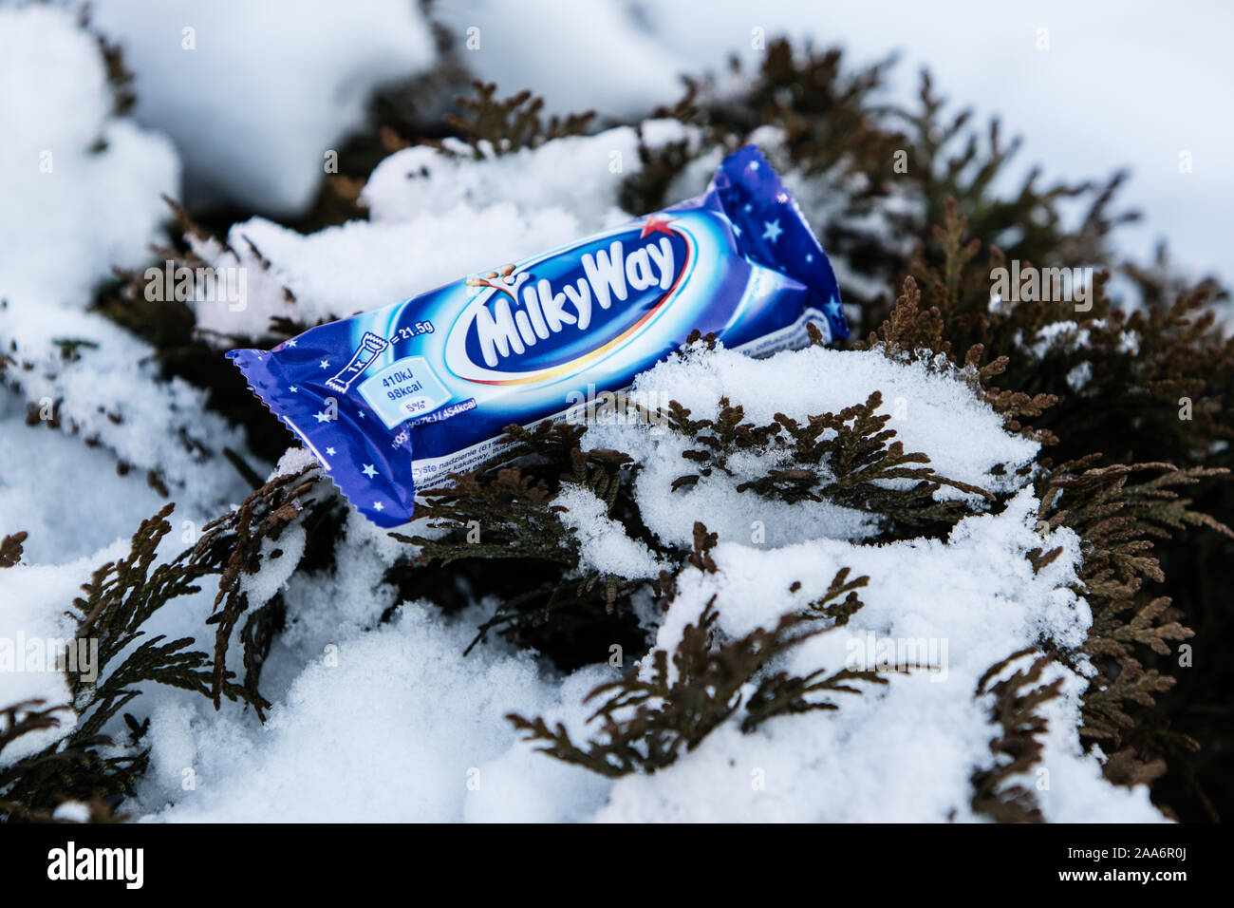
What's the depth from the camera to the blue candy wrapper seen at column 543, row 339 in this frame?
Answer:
Looks like 0.190 meters.
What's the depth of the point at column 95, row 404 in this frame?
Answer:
Looks like 0.219 meters.
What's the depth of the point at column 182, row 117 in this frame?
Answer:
Looks like 0.274 meters.
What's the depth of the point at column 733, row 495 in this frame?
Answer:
Looks like 0.184 meters.
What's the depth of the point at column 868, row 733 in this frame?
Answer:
Looks like 0.155 meters.
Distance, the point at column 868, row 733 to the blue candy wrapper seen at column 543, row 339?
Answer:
Around 0.099 meters, point to point.
